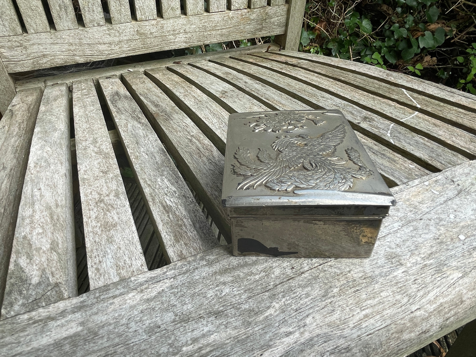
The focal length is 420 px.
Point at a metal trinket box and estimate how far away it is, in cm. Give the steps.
Location: (300, 185)
Endpoints: (226, 143), (378, 231)
Size in pixels = sqrt((378 - 226)**2 + (231 - 143)**2) = 176 px
Physical size ~ 10.5 cm
Distance from the camera = focal length * physical size / size in pixels = 420 * 10.5 / 176 = 25.1 cm
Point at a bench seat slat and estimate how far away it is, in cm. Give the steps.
Location: (354, 117)
Endpoints: (217, 60), (464, 161)
Size in pixels = sqrt((464 - 217)**2 + (161 - 60)**2) = 267 px
Physical size ~ 26.6 cm
Distance from the camera = focal length * physical size / size in pixels = 420 * 26.6 / 267 = 41.8 cm
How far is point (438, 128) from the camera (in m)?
0.399
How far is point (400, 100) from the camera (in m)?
0.462
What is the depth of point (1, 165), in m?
0.359
